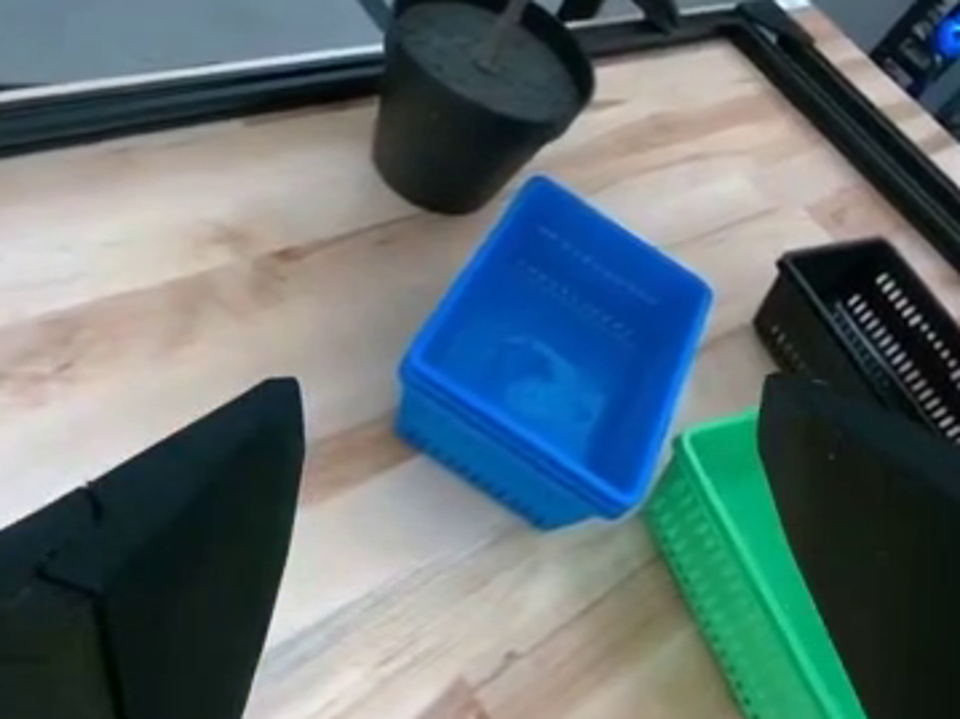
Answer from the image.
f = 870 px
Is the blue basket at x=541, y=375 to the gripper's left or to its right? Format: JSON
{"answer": "right"}
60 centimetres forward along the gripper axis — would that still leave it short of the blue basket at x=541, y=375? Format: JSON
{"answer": false}
